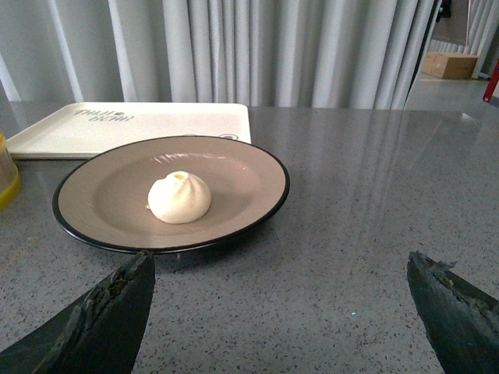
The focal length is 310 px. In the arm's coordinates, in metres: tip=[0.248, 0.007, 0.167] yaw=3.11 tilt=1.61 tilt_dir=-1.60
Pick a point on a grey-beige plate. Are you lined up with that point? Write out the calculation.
Grey-beige plate: pixel (242, 175)
Where the gripper would land if it went straight down: below the picture
Gap right in the picture ≈ -0.019 m
Gap up in the picture ≈ 0.241 m
Picture right, in the arm's axes = (cos(yaw), sin(yaw)) = (cos(3.11), sin(3.11)) = (-1.000, 0.032)
Picture up, in the arm's axes = (-sin(yaw), cos(yaw)) = (-0.032, -1.000)
Move = gap right * picture right + gap up * picture up = -0.019 * (-1.000, 0.032) + 0.241 * (-0.032, -1.000) = (0.011, -0.242) m
Goal = tip + move = (0.248, 0.007) + (0.011, -0.242) = (0.259, -0.235) m
Distance to move = sqrt(0.011^2 + (-0.242)^2) = 0.242 m
Lined up (within 0.02 m)? 0.242 >= 0.02, so no
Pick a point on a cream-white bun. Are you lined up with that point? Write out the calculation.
Cream-white bun: pixel (180, 197)
Where the gripper would land if it went straight down: below the picture
Gap right in the picture ≈ -0.071 m
Gap up in the picture ≈ 0.161 m
Picture right, in the arm's axes = (cos(yaw), sin(yaw)) = (cos(3.11), sin(3.11)) = (-1.000, 0.032)
Picture up, in the arm's axes = (-sin(yaw), cos(yaw)) = (-0.032, -1.000)
Move = gap right * picture right + gap up * picture up = -0.071 * (-1.000, 0.032) + 0.161 * (-0.032, -1.000) = (0.066, -0.163) m
Goal = tip + move = (0.248, 0.007) + (0.066, -0.163) = (0.314, -0.156) m
Distance to move = sqrt(0.066^2 + (-0.163)^2) = 0.176 m
Lined up (within 0.02 m)? 0.176 >= 0.02, so no
